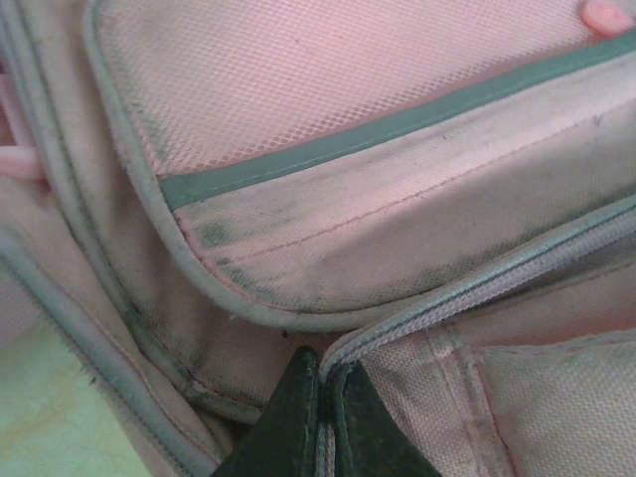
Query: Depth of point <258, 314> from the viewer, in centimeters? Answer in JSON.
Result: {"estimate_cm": 11.9}
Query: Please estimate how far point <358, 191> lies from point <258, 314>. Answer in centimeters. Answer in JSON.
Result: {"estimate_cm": 5.3}
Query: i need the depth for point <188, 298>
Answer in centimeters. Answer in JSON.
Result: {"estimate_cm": 13.2}
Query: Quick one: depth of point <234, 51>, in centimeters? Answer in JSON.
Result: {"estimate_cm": 14.4}
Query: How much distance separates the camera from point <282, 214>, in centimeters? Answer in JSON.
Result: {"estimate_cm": 13.0}
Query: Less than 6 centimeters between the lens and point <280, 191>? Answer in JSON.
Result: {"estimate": false}
